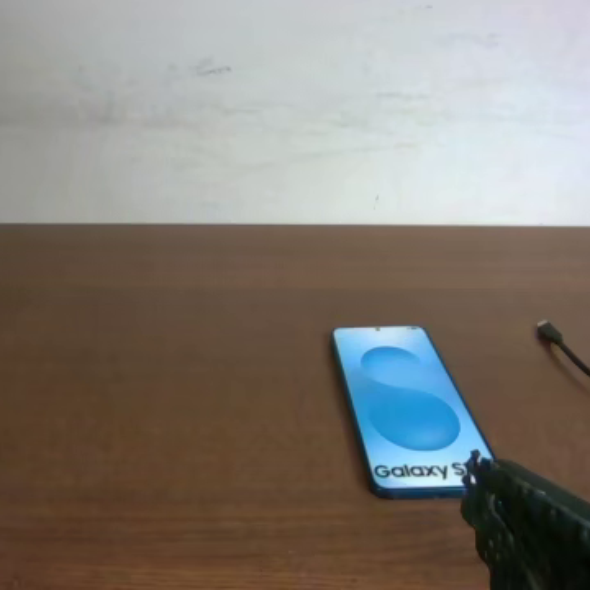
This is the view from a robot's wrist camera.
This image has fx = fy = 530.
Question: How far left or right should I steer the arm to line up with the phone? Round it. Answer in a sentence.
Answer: Seen from the wrist camera, the phone is offset from the fingertips by 11 centimetres right.

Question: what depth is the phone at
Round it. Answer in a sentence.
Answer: Along the camera's viewing axis, the phone is 33 centimetres out.

